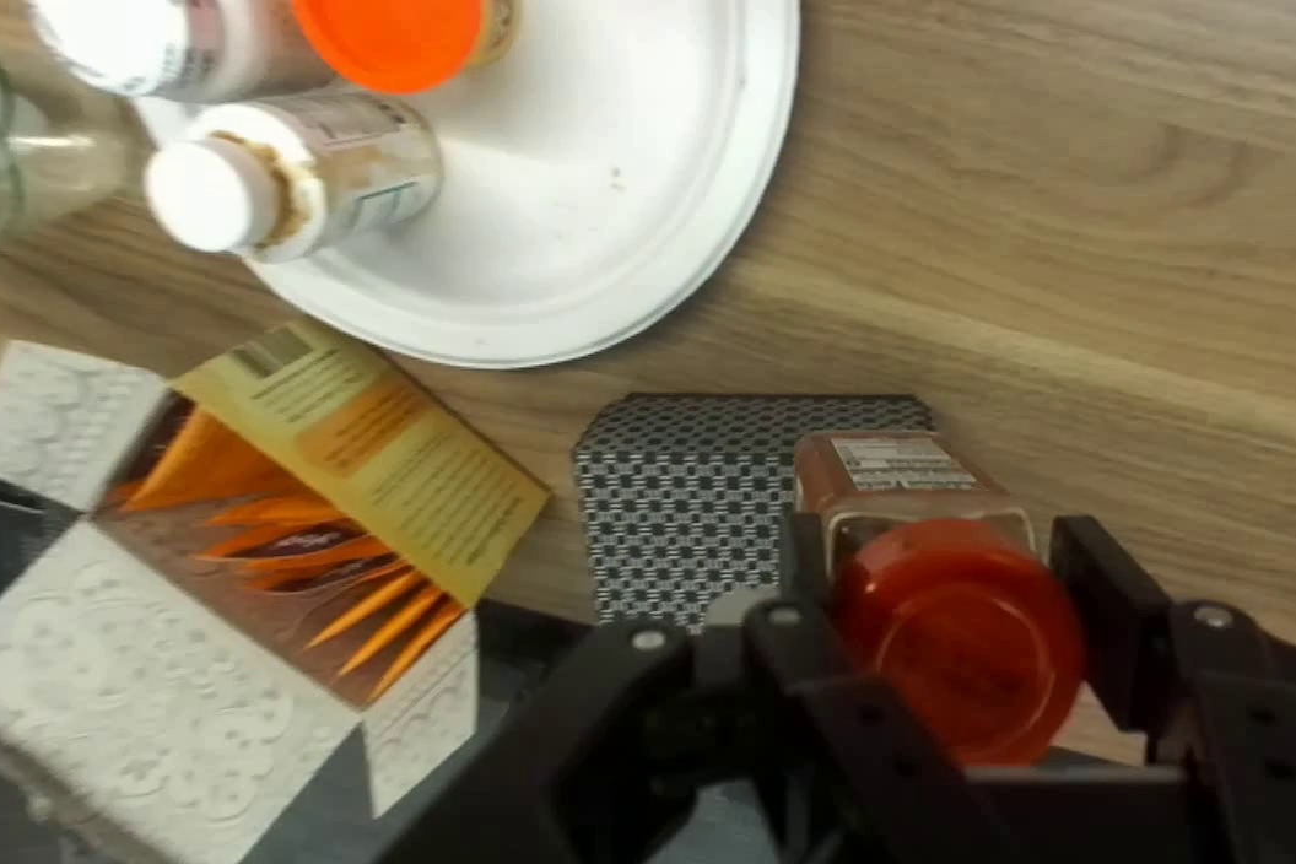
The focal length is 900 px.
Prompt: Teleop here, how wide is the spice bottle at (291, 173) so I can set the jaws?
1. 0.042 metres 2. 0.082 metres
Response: 1

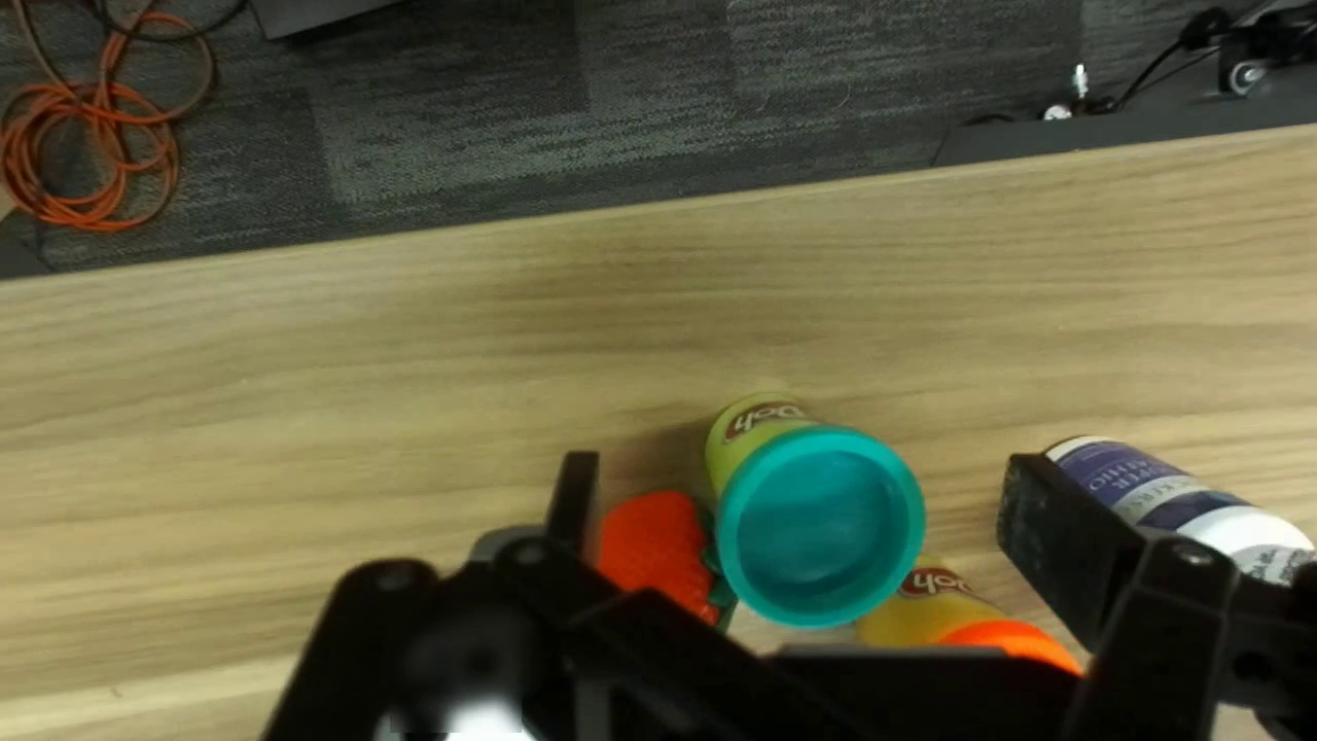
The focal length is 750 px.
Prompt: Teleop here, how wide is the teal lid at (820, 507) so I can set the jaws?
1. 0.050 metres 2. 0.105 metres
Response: 1

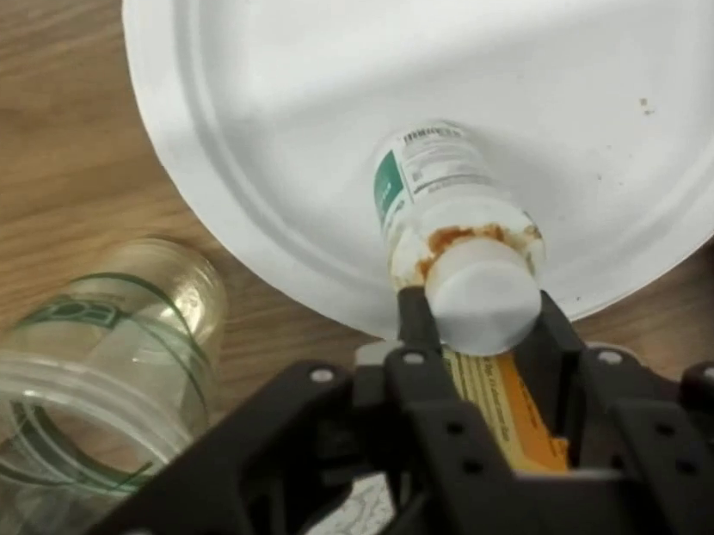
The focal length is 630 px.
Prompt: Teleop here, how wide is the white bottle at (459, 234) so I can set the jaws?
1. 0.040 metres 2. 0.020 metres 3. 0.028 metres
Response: 1

